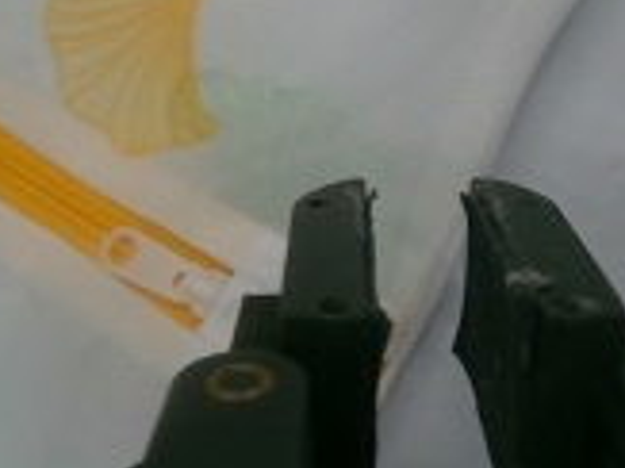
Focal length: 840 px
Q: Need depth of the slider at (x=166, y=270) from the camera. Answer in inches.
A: 5.7
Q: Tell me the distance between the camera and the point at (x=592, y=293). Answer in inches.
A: 2.9
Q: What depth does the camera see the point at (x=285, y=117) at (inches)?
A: 5.8
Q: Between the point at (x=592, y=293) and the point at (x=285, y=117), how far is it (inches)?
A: 3.3
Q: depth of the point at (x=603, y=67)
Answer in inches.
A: 5.3
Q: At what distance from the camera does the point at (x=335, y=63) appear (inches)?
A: 5.8
